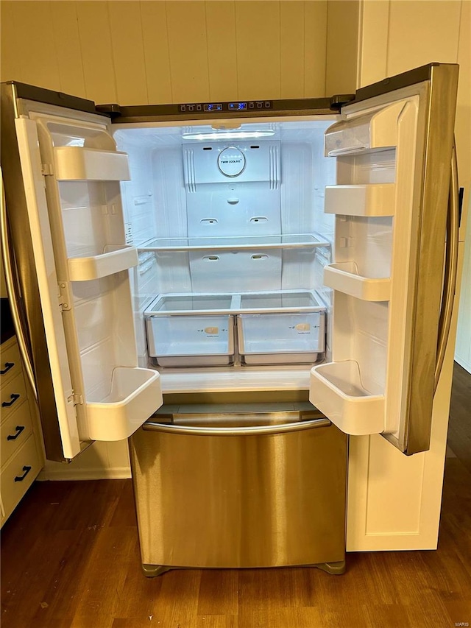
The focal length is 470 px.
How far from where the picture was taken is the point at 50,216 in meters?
1.06

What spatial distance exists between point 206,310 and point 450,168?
946 mm

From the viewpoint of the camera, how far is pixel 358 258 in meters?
1.39

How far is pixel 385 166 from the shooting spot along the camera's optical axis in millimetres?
1212

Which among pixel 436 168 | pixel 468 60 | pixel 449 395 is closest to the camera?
pixel 436 168

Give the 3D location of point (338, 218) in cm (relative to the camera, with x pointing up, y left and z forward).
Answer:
(29, -31, 144)

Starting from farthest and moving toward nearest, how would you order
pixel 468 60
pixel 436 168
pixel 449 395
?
pixel 449 395
pixel 468 60
pixel 436 168

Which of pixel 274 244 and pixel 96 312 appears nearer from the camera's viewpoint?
pixel 96 312

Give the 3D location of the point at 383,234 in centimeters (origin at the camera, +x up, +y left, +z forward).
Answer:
(21, -39, 123)

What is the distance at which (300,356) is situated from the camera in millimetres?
1703

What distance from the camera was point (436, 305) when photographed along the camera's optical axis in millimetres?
1067

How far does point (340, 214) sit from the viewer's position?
1311 millimetres

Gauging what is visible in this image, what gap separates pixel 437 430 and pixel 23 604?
1.53m

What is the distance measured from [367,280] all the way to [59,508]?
1.74 metres

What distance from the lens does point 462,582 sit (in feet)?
5.35

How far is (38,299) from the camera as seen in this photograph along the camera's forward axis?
106cm

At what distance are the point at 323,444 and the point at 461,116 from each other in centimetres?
108

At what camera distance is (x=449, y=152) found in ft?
3.20

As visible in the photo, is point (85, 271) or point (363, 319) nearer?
point (85, 271)

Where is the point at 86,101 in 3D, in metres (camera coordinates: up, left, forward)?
(0.55, 0.39, 1.23)

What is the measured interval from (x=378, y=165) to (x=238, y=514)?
3.94 feet

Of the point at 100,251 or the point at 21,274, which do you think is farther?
the point at 100,251

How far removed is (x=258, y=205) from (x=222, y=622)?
1.46m
